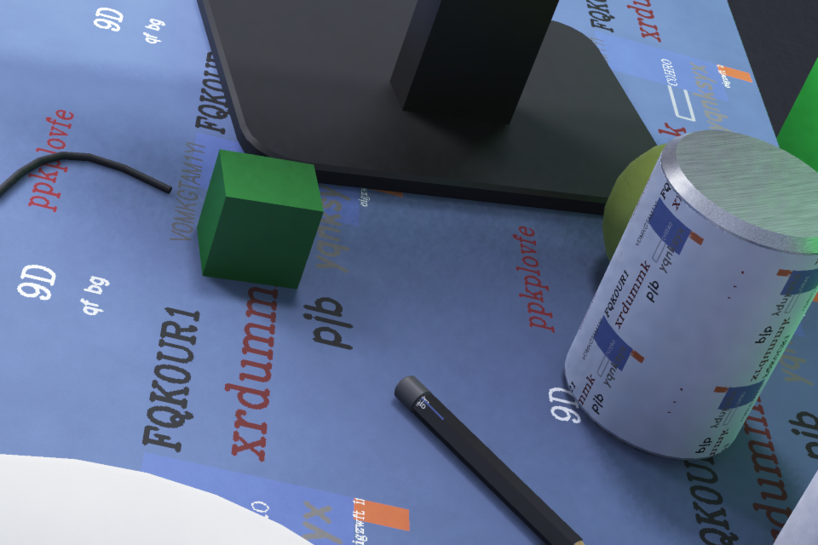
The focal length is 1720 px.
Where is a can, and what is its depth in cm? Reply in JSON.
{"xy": [699, 295], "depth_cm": 61.8}
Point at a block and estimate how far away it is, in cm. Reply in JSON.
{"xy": [259, 220], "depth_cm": 65.5}
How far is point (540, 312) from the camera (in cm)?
71.8
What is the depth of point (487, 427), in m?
0.646
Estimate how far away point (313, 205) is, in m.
0.659
